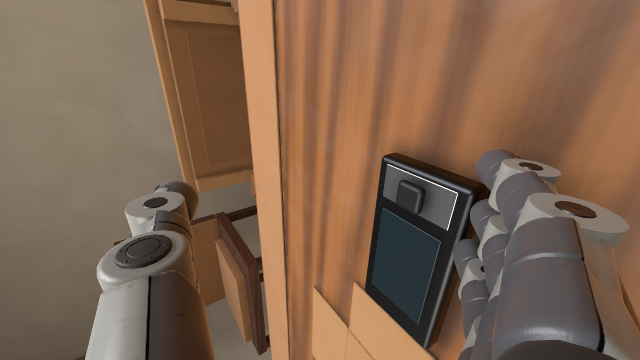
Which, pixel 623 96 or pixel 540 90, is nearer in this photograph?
pixel 623 96

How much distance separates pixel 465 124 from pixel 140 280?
192mm

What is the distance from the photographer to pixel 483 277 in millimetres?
135

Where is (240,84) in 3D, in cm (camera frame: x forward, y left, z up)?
(173.8, 53.4, 64.2)

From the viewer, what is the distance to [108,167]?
6.651 ft

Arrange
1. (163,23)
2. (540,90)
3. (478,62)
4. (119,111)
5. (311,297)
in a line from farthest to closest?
(119,111) > (163,23) > (311,297) > (478,62) > (540,90)

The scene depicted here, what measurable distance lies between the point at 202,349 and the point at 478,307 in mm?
118

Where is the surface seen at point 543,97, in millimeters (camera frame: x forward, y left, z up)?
(137, -119, 44)

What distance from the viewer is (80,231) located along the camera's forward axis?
207.3 cm

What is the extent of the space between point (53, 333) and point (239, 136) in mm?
2399

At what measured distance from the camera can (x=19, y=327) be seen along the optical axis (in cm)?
207.1

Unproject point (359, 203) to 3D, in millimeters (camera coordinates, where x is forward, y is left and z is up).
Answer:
(284, -43, -26)

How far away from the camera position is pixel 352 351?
1.191ft

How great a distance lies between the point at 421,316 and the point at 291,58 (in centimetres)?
31.7

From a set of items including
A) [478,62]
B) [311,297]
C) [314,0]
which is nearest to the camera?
[478,62]

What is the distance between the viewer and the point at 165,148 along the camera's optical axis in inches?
86.93

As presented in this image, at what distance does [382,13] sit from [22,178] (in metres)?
2.615

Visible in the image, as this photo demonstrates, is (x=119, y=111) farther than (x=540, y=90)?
Yes

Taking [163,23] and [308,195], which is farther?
[163,23]

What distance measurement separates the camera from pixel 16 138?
5.541 feet

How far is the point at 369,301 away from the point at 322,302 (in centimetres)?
13.0

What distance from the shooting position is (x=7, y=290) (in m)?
1.944

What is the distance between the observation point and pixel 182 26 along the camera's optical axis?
144.9 cm
